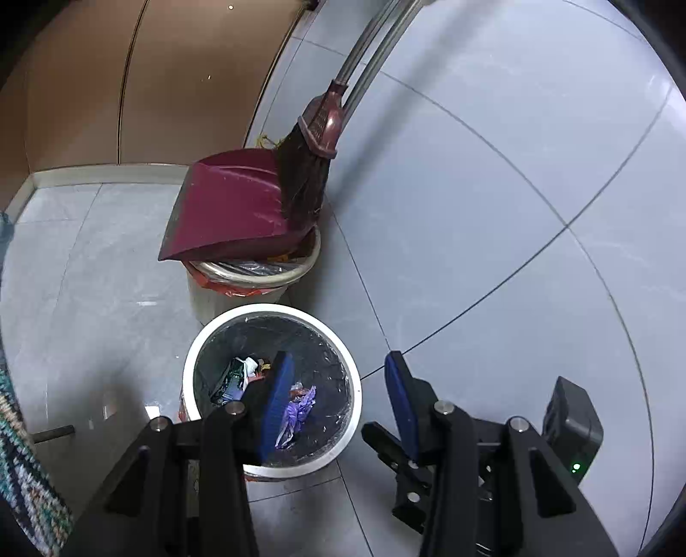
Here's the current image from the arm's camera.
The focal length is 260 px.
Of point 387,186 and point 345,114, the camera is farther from point 387,186.
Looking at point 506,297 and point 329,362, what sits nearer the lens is point 506,297.
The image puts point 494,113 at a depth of 9 in.
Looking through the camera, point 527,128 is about 8 in away.
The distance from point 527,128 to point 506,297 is 8 in.
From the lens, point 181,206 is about 15 in away.
